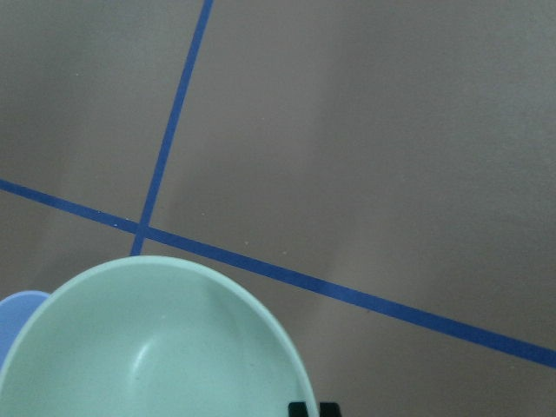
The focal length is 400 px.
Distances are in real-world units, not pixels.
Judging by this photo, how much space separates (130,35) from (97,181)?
0.485 ft

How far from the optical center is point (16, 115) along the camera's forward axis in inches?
16.87

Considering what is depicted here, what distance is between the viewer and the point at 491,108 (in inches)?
10.70

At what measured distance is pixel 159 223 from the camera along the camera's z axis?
1.132 ft

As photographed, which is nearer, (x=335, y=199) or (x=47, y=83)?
(x=335, y=199)

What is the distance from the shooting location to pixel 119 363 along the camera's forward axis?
0.655ft

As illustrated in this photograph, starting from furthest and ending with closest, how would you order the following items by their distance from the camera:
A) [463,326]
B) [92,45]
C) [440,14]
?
1. [92,45]
2. [440,14]
3. [463,326]

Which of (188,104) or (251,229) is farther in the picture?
(188,104)

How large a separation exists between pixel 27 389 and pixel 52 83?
34.0 centimetres

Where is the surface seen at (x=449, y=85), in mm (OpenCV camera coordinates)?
(121, -86, 283)

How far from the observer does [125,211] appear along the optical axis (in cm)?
35.9

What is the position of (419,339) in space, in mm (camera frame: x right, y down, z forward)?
(93, 87, 263)

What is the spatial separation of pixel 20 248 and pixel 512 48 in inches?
17.97

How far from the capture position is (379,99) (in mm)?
299

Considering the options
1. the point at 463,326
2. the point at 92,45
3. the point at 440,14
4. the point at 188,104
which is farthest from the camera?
the point at 92,45

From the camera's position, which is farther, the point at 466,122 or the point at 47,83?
the point at 47,83

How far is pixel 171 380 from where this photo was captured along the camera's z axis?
7.82 inches

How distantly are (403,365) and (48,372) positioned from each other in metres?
0.207

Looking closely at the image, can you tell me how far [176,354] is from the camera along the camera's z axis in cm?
20.0

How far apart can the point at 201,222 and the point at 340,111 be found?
5.59 inches

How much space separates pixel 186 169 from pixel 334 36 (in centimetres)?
16.3

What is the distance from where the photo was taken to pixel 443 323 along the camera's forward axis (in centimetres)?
26.0

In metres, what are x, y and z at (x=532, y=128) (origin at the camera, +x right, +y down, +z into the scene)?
(0.166, -0.052, 0.261)
